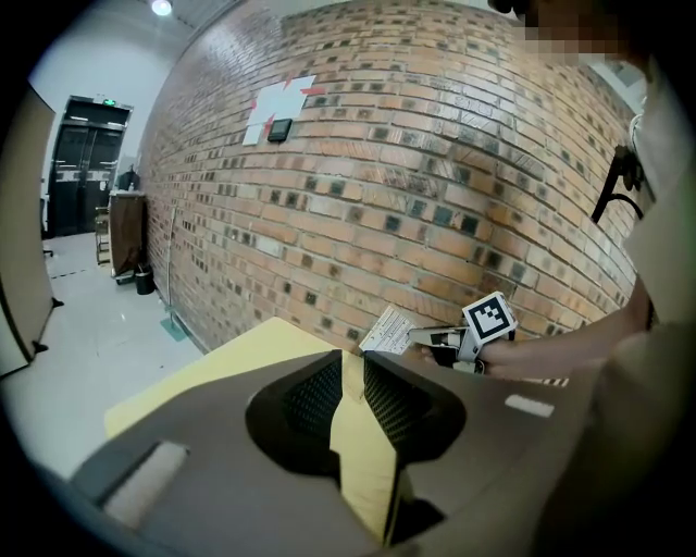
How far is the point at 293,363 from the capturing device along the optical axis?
3.07 inches

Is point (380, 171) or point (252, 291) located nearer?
point (380, 171)

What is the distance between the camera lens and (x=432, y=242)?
15.80 inches

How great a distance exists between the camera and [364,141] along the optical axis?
1.297ft

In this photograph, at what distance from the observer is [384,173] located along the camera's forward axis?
40.1cm

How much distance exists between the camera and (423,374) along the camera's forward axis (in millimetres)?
66

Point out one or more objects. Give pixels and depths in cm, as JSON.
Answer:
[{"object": "yellow table", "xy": [216, 374], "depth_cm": 30.1}]

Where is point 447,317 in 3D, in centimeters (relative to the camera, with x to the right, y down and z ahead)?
(28.2, 12.3, 42.3)

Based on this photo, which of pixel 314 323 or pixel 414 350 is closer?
pixel 414 350

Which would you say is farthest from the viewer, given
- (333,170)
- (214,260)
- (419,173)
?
(214,260)

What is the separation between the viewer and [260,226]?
559mm

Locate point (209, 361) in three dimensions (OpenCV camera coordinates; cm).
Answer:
(-36.6, 22.8, 32.0)

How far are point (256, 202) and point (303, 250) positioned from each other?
0.937 feet

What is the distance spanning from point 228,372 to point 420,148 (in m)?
0.77

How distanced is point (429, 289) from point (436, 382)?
0.41m

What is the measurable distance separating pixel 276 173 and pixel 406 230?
1.573ft

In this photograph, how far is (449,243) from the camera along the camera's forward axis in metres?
0.39

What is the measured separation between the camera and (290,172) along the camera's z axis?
481 millimetres
